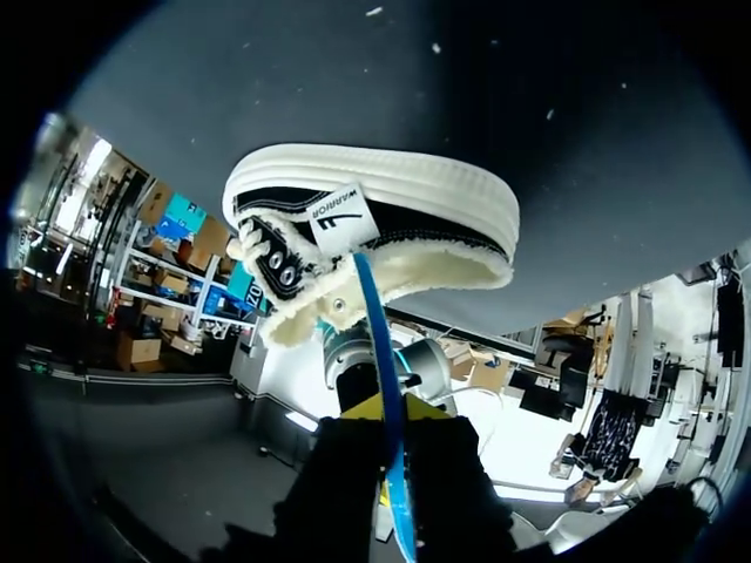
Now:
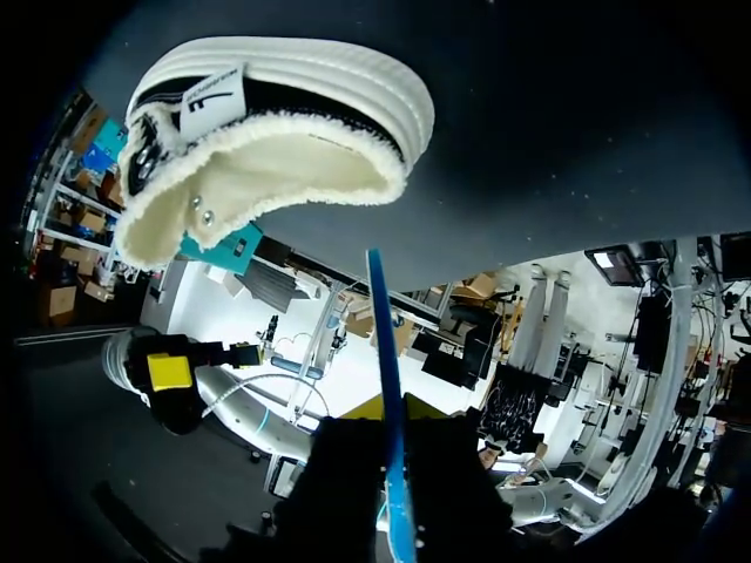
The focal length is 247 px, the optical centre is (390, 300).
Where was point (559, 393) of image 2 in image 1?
[654, 411]
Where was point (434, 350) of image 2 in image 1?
[531, 385]
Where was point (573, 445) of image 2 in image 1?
[668, 464]
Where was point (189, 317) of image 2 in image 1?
[283, 370]
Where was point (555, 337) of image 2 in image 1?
[647, 351]
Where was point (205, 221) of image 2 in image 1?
[337, 307]
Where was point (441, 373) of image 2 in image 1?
[539, 408]
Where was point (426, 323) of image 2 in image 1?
[521, 359]
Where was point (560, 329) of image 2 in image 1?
[650, 341]
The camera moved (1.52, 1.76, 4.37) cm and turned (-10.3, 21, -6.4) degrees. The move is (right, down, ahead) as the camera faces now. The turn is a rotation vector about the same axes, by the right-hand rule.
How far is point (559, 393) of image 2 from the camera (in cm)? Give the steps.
Match in image 1: (654, 411)
Lens distortion: too large to triangulate
Depth ≈ 282.9 cm
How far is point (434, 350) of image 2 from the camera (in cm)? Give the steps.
Match in image 1: (531, 385)
Lens distortion: too large to triangulate
Depth ≈ 322.3 cm
